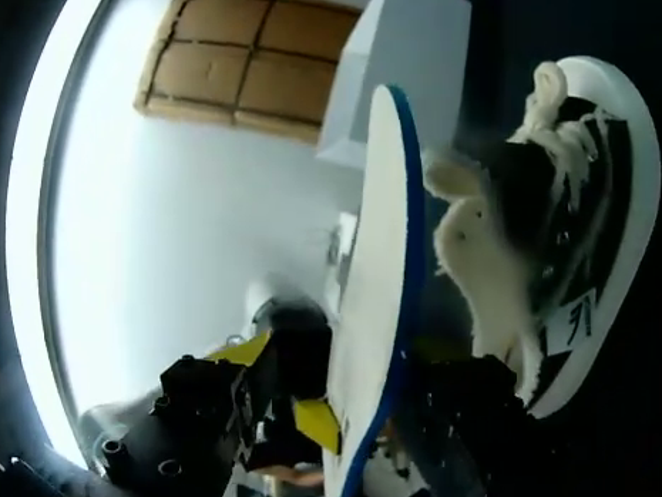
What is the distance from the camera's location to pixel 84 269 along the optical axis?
1.450 m

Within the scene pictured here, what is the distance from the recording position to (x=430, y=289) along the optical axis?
0.367m

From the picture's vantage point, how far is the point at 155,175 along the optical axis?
4.692 ft

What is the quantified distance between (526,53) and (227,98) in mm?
1399

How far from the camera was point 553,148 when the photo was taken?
4.41 inches

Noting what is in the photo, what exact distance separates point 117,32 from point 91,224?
124.7 centimetres

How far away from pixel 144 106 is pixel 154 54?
11.74 inches

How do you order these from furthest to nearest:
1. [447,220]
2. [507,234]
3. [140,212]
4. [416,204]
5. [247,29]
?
1. [140,212]
2. [247,29]
3. [447,220]
4. [507,234]
5. [416,204]

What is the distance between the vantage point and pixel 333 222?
161.4 cm

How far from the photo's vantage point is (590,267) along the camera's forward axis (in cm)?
11.3

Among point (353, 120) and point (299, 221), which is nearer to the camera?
point (353, 120)

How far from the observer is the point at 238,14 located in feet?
3.918

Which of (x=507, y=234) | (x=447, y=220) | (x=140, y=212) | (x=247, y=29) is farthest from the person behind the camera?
(x=140, y=212)

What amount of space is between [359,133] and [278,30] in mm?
1364

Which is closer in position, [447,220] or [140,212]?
[447,220]

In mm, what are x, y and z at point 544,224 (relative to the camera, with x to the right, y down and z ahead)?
(91, -9, 106)

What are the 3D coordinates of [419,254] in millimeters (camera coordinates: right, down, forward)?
(23, 2, 77)

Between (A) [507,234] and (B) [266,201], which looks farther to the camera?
(B) [266,201]

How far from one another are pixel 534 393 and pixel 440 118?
0.341 m

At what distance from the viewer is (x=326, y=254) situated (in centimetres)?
164.9

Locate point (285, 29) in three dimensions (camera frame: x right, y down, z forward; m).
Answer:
(-0.246, -1.121, 1.243)

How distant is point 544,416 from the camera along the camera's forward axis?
147 millimetres

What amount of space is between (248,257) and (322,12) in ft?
4.588
